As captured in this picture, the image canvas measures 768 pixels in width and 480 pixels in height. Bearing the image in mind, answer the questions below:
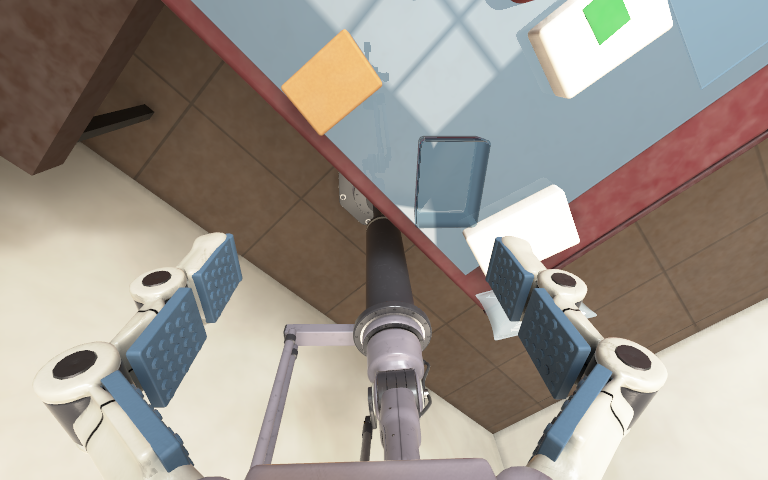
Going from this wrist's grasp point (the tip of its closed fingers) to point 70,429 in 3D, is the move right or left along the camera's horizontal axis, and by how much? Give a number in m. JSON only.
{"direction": "left", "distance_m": 0.064}

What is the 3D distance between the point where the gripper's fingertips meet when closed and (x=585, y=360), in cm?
8.4

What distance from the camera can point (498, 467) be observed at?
2.281 m

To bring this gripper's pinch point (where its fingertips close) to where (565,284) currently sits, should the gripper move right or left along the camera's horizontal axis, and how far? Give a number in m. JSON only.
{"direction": "right", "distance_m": 0.067}

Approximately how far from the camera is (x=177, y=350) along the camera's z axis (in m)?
0.093

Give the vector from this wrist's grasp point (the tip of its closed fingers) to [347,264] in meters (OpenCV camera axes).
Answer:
(-0.181, 0.119, 1.544)

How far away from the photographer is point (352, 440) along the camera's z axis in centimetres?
143.5

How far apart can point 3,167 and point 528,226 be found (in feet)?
5.169

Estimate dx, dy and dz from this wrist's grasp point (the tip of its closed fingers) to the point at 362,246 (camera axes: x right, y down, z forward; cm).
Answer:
(-10.0, 2.5, 149.4)

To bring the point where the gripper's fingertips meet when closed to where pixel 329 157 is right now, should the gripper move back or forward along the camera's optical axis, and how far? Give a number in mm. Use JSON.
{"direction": "forward", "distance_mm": 522}

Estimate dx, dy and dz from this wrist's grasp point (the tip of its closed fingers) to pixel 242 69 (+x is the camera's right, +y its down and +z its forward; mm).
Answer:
(-242, -307, 437)

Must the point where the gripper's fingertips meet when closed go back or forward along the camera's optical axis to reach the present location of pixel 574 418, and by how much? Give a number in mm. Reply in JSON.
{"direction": "back", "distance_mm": 71}

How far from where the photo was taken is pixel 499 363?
2.126 metres

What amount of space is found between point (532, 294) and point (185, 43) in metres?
1.496

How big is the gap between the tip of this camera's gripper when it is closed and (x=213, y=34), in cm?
60.7

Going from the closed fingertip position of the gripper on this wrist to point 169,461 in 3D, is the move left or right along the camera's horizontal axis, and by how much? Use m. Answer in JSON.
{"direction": "left", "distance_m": 0.033}

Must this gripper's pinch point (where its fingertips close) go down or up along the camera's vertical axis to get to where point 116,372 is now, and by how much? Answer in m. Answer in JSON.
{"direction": "down", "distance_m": 0.023}

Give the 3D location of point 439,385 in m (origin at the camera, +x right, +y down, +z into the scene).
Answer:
(0.376, 0.984, 2.212)

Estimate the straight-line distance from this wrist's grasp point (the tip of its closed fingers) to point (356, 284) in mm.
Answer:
1634

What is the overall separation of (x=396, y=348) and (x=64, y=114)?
3.078ft
